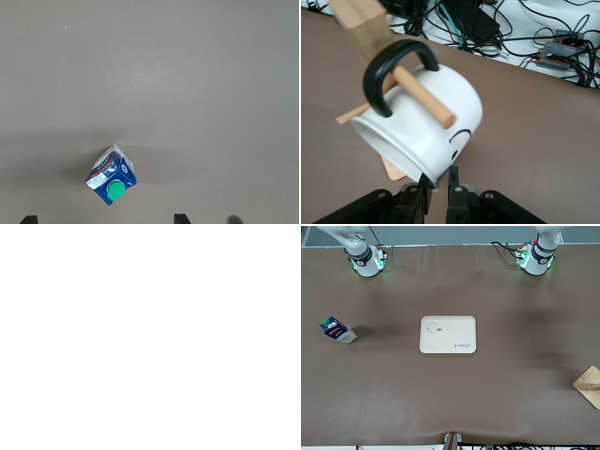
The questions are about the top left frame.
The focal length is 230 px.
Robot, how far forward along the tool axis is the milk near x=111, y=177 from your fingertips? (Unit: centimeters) 25.9
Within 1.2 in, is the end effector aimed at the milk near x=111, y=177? No.
